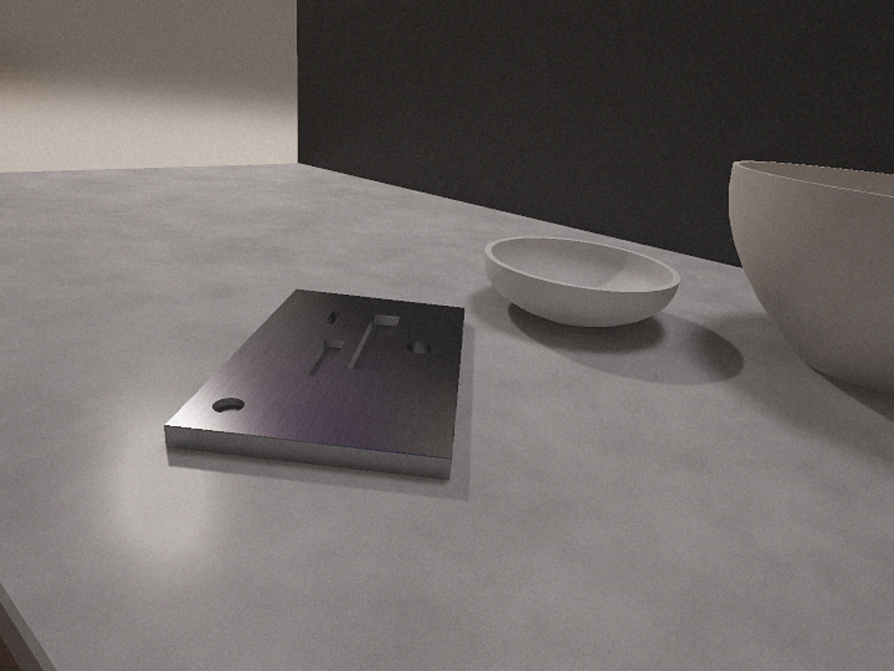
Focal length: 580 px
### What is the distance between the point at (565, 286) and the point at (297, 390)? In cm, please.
~19.0 centimeters

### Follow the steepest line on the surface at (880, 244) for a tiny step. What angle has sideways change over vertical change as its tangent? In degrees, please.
~16 degrees

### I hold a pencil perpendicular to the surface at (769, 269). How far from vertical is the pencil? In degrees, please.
~59 degrees

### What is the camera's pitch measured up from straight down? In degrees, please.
~67 degrees

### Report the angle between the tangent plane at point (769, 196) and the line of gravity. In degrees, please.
~6 degrees

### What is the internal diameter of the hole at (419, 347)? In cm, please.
~1.6 centimeters

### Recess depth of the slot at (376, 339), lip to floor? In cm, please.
~0.7 centimeters

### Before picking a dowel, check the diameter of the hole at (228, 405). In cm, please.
~1.4 centimeters

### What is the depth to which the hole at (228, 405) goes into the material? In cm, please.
~0.4 centimeters

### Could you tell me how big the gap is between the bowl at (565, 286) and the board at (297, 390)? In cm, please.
~3.1 centimeters

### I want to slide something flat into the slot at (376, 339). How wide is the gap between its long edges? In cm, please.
~1.7 centimeters

